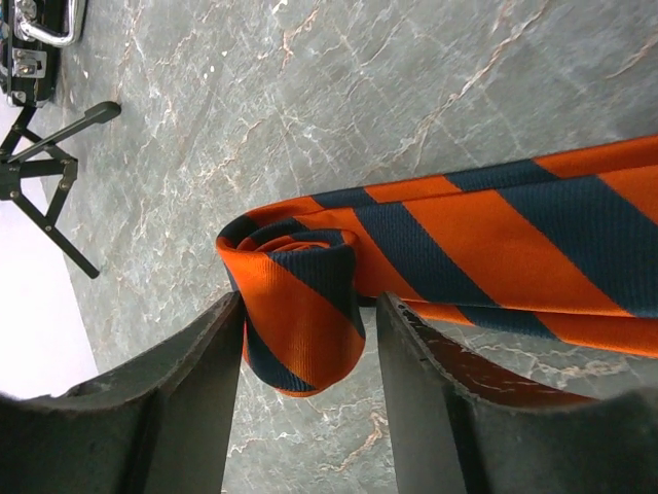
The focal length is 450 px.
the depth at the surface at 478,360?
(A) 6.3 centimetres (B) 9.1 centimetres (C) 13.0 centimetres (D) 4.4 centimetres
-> B
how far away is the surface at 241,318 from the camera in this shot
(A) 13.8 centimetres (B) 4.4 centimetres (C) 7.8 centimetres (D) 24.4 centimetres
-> A
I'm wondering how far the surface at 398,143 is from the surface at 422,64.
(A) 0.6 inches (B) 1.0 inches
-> B
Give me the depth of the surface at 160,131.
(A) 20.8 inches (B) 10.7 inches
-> B
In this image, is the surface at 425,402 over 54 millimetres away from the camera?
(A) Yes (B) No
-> A
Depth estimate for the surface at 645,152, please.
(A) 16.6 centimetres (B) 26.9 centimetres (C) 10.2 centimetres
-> C
